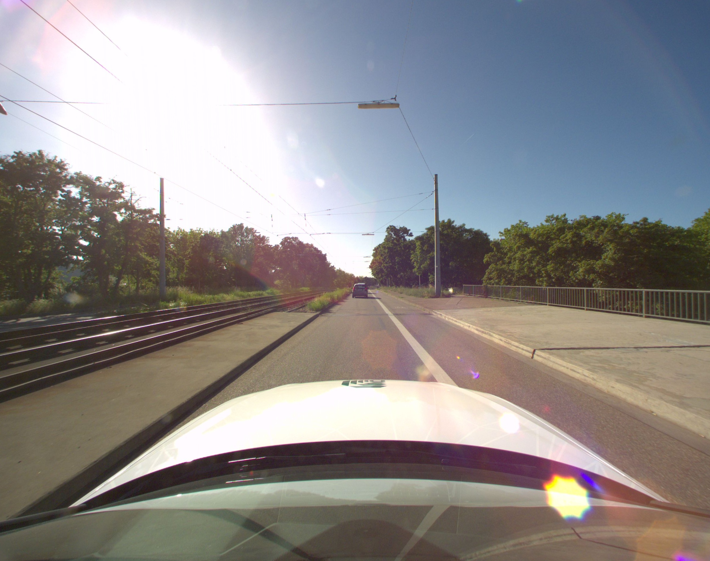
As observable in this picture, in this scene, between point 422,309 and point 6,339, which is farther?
point 422,309

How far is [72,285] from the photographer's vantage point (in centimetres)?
2261

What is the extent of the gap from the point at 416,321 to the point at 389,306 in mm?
7108

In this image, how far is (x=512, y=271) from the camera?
20254mm

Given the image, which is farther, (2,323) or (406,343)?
(2,323)

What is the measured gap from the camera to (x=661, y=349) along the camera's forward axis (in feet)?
16.4

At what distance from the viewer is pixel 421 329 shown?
28.6 ft

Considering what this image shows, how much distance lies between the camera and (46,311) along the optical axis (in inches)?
571

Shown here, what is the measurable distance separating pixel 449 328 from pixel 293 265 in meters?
63.2

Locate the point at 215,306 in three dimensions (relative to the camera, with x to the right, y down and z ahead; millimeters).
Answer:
(-8479, 1618, 15624)

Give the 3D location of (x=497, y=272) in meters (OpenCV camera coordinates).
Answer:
(10.32, -0.51, 19.90)

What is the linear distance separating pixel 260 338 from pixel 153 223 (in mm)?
19459

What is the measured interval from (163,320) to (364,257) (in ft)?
166

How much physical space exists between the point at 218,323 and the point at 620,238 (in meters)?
18.6

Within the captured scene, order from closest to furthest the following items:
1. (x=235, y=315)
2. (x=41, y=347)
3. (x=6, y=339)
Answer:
(x=41, y=347) < (x=6, y=339) < (x=235, y=315)

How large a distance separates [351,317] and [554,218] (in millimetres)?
34076

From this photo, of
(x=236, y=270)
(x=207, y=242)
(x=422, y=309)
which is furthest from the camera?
(x=236, y=270)

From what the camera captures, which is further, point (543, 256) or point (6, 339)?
point (543, 256)

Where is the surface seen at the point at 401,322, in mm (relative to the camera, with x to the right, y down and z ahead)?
(1579, 1632, 10124)

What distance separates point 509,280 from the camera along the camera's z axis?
18.9 metres

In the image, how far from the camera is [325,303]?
14661 mm

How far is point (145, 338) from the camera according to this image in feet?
21.6

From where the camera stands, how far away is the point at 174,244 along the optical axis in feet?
179
